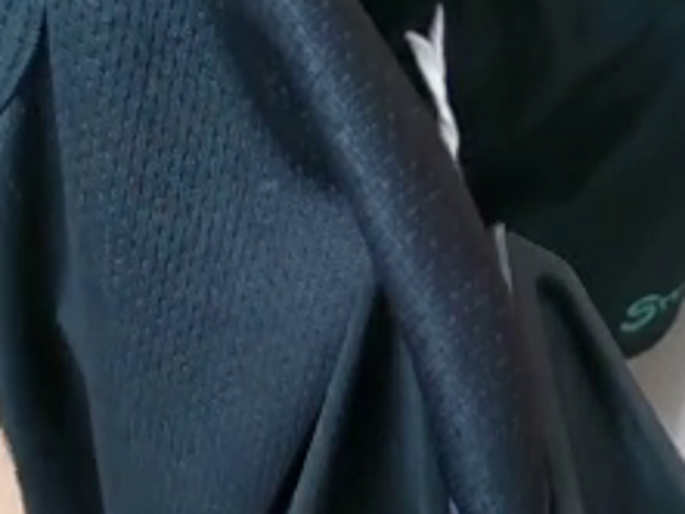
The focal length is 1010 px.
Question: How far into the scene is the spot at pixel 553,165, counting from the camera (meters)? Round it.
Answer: 0.57

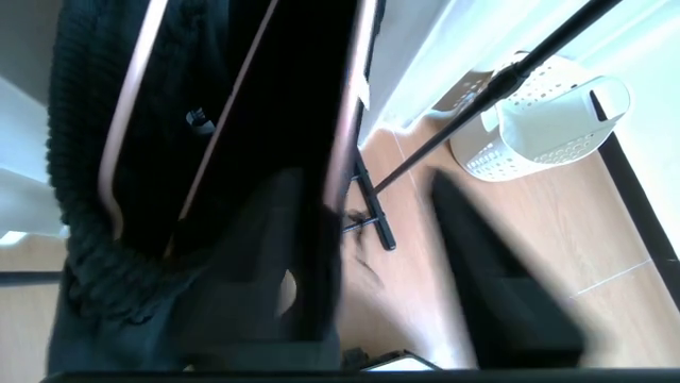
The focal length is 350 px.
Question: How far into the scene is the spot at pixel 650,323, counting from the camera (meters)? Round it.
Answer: 1.27

